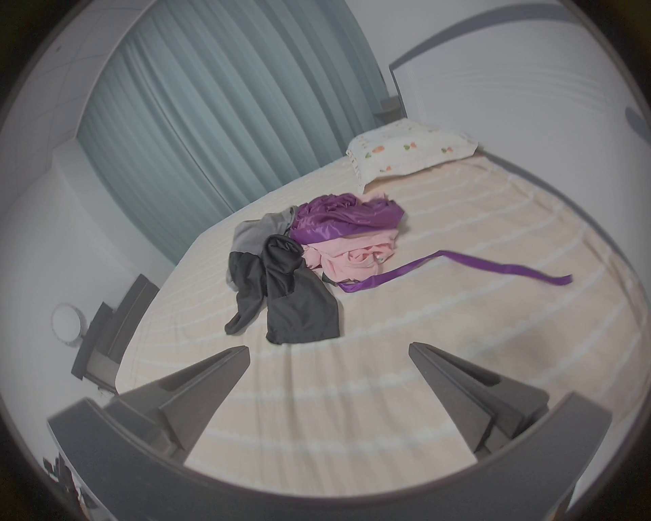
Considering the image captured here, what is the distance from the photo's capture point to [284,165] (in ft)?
4.501

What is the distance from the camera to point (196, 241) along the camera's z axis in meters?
1.388

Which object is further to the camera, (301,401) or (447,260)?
(447,260)

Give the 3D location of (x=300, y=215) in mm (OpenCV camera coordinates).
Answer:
(-59, -110, 422)

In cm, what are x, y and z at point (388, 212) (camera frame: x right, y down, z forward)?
(11.7, -8.8, 30.5)

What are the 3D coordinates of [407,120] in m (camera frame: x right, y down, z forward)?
(0.461, -0.787, 0.766)

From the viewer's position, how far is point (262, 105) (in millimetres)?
1026

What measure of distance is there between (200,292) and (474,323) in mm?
819

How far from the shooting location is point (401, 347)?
21.4cm

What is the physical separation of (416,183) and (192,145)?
1834 millimetres

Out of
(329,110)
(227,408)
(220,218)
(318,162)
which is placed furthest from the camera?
(220,218)

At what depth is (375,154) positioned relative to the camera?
545 mm

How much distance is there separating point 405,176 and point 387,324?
50.1 centimetres

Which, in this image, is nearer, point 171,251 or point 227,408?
point 227,408

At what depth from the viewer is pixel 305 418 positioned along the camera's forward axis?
7.66 inches

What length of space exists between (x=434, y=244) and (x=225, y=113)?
67.08 inches

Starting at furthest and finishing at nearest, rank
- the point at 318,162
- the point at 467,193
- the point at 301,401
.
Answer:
the point at 318,162 > the point at 467,193 > the point at 301,401

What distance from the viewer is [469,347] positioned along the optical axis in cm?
16.9

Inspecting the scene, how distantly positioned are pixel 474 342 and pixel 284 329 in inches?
11.80

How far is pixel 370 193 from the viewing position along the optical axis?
0.536 meters

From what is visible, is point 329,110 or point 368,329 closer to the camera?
point 368,329

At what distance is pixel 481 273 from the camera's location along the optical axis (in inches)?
8.72

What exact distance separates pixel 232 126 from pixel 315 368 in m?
1.706
